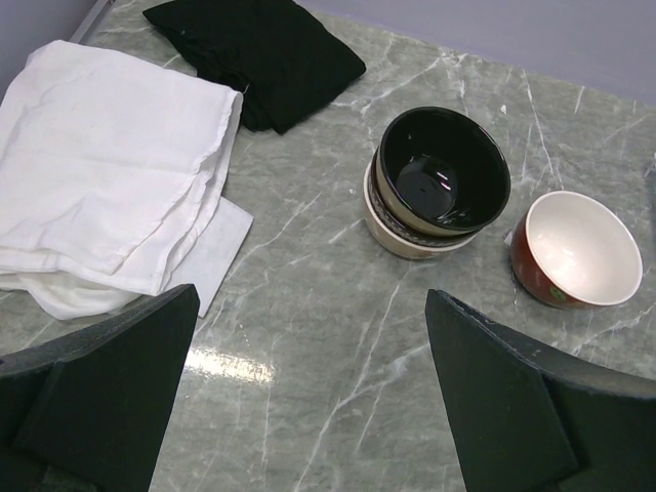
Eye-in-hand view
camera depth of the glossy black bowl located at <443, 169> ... 36.0 cm.
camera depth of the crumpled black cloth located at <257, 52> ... 44.7 cm.
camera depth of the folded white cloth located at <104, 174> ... 35.1 cm.
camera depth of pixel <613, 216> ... 38.5 cm.
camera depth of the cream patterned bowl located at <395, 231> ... 33.4 cm.
